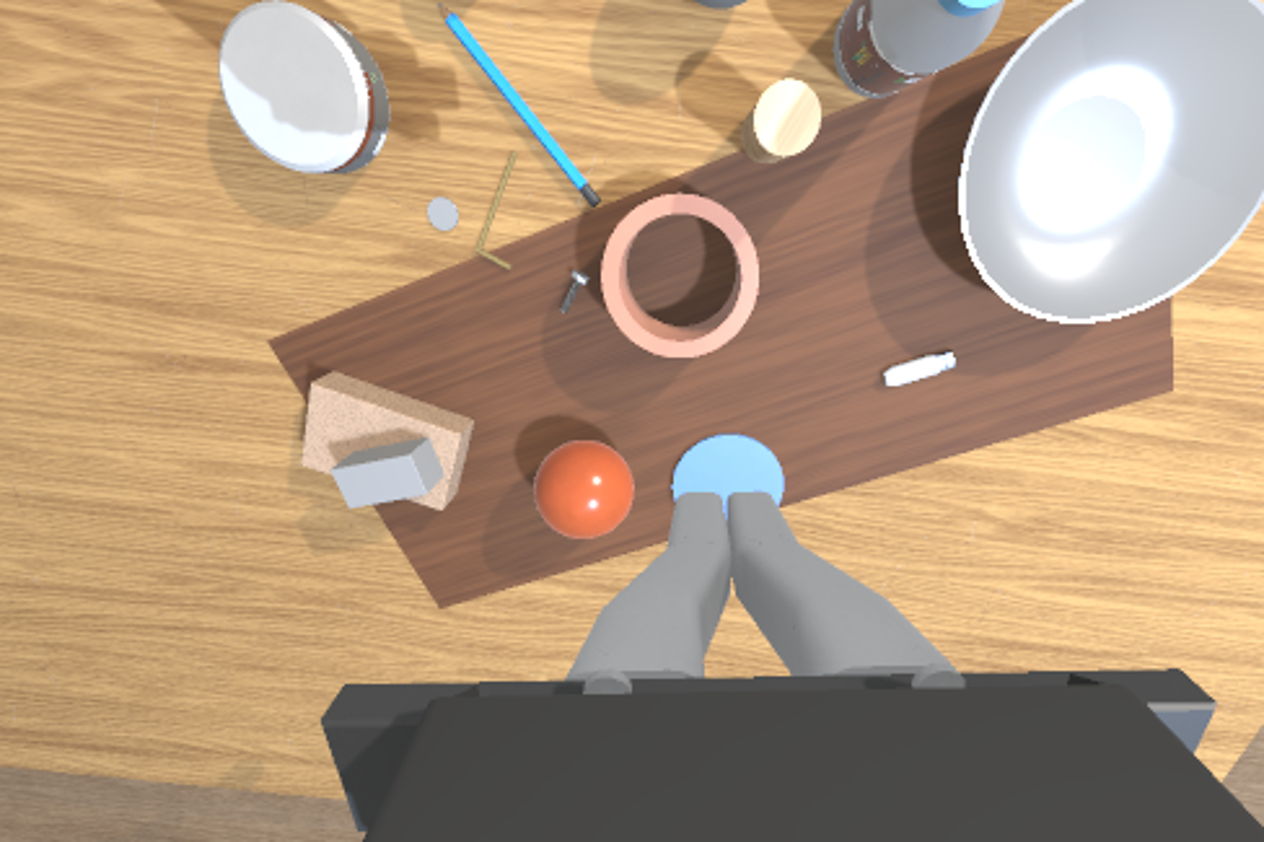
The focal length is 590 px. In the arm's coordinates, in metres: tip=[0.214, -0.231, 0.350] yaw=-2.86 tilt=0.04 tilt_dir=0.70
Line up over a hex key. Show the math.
Hex key: at (493, 216)
Going straight down, the gripper lands at: (701, 285)
Offset right in the picture ≈ -0.139 m
Offset up in the picture ≈ 0.046 m
Picture right, in the arm's axes = (cos(yaw), sin(yaw)) = (cos(-2.86), sin(-2.86)) = (-0.961, -0.278)
Picture up, in the arm's axes = (-sin(yaw), cos(yaw)) = (0.278, -0.961)
Move = offset right · picture right + offset up · picture up = -0.139 · (-0.961, -0.278) + 0.046 · (0.278, -0.961) = (0.146, -0.006) m
Target = tip + move = (0.214, -0.231) + (0.146, -0.006) = (0.360, -0.237) m
Length of the move = √(0.146² + (-0.006)²) = 0.146 m
Lined up before moving (within 0.02 m)? 0.146 ≥ 0.02, so no
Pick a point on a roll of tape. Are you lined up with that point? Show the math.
Roll of tape: at (679, 335)
Going straight down, the gripper lands at: (701, 285)
Offset right in the picture ≈ -0.014 m
Offset up in the picture ≈ -0.028 m
Picture right, in the arm's axes = (cos(yaw), sin(yaw)) = (cos(-2.86), sin(-2.86)) = (-0.961, -0.278)
Picture up, in the arm's axes = (-sin(yaw), cos(yaw)) = (0.278, -0.961)
Move = offset right · picture right + offset up · picture up = -0.014 · (-0.961, -0.278) + (-0.028) · (0.278, -0.961) = (0.006, 0.031) m
Target = tip + move = (0.214, -0.231) + (0.006, 0.031) = (0.220, -0.200) m
Length of the move = √(0.006² + 0.031²) = 0.032 m
Lined up (within 0.02 m)? 0.032 ≥ 0.02, so no
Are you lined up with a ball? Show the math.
Ball: at (584, 490)
Going straight down, the gripper lands at: (701, 285)
Offset right in the picture ≈ -0.081 m
Offset up in the picture ≈ -0.124 m
Picture right, in the arm's axes = (cos(yaw), sin(yaw)) = (cos(-2.86), sin(-2.86)) = (-0.961, -0.278)
Picture up, in the arm's axes = (-sin(yaw), cos(yaw)) = (0.278, -0.961)
Move = offset right · picture right + offset up · picture up = -0.081 · (-0.961, -0.278) + (-0.124) · (0.278, -0.961) = (0.043, 0.142) m
Target = tip + move = (0.214, -0.231) + (0.043, 0.142) = (0.257, -0.089) m
Length of the move = √(0.043² + 0.142²) = 0.148 m
Lined up (within 0.02 m)? 0.148 ≥ 0.02, so no
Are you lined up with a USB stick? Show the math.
USB stick: at (918, 369)
Going straight down, the gripper lands at: (701, 285)
Offset right in the picture ≈ 0.156 m
Offset up in the picture ≈ -0.059 m
Picture right, in the arm's axes = (cos(yaw), sin(yaw)) = (cos(-2.86), sin(-2.86)) = (-0.961, -0.278)
Picture up, in the arm's axes = (-sin(yaw), cos(yaw)) = (0.278, -0.961)
Move = offset right · picture right + offset up · picture up = 0.156 · (-0.961, -0.278) + (-0.059) · (0.278, -0.961) = (-0.166, 0.013) m
Target = tip + move = (0.214, -0.231) + (-0.166, 0.013) = (0.048, -0.218) m
Length of the move = √((-0.166)² + 0.013²) = 0.167 m
Lined up (within 0.02 m)? 0.167 ≥ 0.02, so no
